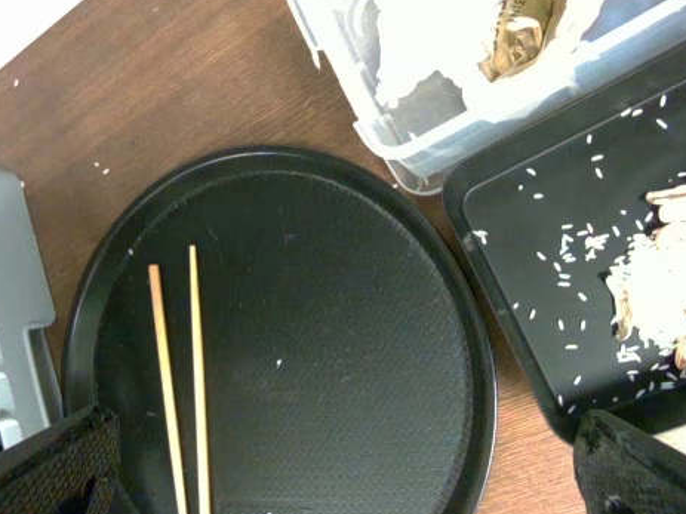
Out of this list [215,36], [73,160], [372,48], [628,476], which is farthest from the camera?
[73,160]

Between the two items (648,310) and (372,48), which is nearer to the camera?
(648,310)

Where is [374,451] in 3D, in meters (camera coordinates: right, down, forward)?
(0.022, 0.139, 0.343)

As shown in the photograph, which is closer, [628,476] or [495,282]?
[628,476]

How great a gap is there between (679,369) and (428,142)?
0.675ft

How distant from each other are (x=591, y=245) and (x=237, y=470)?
1.008 ft

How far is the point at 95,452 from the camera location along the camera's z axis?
8.7 centimetres

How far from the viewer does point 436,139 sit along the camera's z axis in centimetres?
25.2

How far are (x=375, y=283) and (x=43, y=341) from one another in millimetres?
316

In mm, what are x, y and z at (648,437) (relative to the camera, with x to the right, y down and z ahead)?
(50, 30, 78)

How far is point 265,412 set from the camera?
373mm

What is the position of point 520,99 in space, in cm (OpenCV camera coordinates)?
(10.2, -9.0, 27.5)

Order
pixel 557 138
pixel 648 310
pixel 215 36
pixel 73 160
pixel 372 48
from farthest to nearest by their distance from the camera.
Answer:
pixel 73 160 > pixel 215 36 > pixel 372 48 > pixel 557 138 > pixel 648 310

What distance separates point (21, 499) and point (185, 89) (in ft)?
1.350

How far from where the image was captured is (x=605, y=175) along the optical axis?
30.6 centimetres

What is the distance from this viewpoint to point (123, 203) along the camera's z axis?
0.437 meters

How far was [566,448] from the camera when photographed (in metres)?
0.307

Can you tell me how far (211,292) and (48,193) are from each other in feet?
0.707

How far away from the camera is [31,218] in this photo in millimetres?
474

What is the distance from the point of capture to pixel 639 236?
29.8 centimetres

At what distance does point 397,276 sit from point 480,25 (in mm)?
177

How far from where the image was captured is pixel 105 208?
1.455 ft

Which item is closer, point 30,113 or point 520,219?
point 520,219
